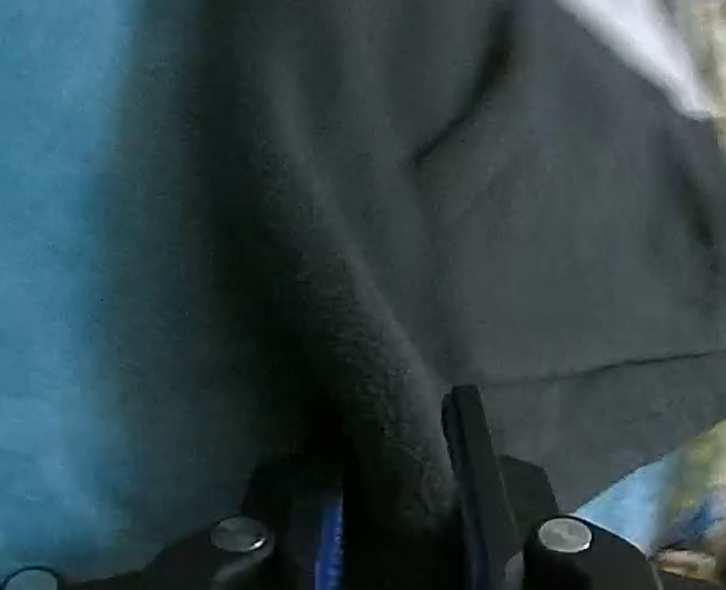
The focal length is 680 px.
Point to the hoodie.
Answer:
[492, 109]

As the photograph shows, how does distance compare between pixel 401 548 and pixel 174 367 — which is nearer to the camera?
pixel 401 548

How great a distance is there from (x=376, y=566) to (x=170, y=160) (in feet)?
0.28

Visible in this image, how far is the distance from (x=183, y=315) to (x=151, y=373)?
13 millimetres

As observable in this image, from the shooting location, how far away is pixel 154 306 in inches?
5.06

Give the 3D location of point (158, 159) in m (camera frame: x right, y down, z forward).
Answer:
(-0.040, -0.026, 0.128)

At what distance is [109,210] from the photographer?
0.12 meters

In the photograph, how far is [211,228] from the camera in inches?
5.31

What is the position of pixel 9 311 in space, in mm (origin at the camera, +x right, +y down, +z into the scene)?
(-61, 4, 108)

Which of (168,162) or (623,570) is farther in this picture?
(168,162)

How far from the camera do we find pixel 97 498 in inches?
4.71

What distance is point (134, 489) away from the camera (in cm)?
12.5

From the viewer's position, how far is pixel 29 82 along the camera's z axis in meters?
0.11

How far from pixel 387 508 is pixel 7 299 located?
0.237 ft

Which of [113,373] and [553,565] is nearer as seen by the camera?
[553,565]

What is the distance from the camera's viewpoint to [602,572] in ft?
0.24

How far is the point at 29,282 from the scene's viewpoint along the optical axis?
111 millimetres
